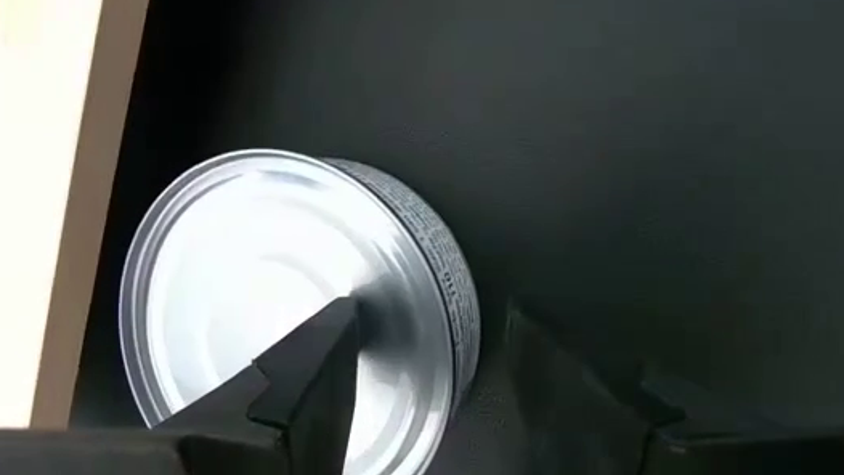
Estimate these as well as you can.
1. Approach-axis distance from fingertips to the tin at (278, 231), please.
approximately 0.012 m
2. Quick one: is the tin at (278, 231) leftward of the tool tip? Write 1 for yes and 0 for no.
1
